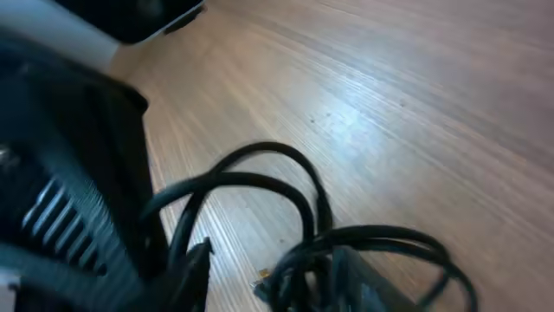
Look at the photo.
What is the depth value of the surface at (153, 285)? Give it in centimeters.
roughly 6.4cm

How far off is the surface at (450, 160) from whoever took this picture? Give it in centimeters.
roughly 26.4cm

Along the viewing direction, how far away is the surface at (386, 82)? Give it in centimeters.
roughly 32.6cm

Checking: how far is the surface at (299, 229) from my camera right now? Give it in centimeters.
roughly 32.8cm

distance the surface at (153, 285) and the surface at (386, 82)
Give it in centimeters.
roughly 32.7cm

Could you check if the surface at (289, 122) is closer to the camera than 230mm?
no

